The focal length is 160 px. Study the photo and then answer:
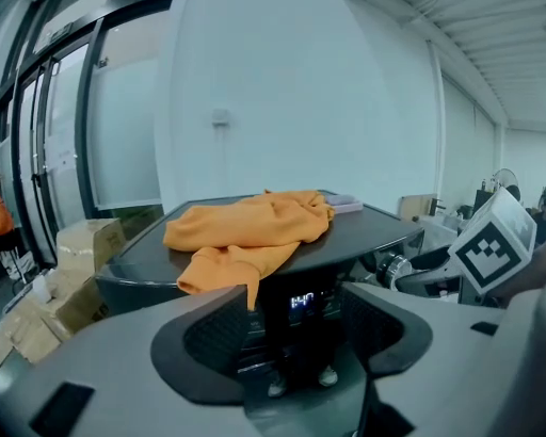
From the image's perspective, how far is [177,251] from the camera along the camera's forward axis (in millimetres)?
255

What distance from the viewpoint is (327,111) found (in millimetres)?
838

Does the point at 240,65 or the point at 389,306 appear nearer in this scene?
the point at 389,306

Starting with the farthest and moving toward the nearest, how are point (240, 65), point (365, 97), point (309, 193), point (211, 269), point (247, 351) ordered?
1. point (365, 97)
2. point (240, 65)
3. point (309, 193)
4. point (247, 351)
5. point (211, 269)

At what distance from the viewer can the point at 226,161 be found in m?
0.86

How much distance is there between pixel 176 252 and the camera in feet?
0.83

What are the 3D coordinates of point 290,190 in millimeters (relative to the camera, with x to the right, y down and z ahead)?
(106, -173, 969)

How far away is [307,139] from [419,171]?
1.15 m

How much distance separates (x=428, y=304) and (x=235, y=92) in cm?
105.7

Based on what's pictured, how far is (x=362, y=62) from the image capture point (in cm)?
73.2

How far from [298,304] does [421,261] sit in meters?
0.23

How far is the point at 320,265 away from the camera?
201 millimetres

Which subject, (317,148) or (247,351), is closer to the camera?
(247,351)

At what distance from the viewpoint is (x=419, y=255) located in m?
0.22

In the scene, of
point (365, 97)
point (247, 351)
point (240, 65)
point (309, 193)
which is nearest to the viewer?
point (247, 351)

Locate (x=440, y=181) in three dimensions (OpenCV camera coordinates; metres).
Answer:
(1.779, -0.364, 1.149)

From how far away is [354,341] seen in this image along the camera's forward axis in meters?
0.09

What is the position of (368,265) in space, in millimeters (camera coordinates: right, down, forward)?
(144, 76, 218)

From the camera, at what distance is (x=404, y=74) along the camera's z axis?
2.535 feet

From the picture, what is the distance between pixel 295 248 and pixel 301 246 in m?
0.01

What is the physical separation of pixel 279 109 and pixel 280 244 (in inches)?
34.66

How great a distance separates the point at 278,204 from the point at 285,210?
39mm

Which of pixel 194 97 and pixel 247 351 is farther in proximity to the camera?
pixel 194 97
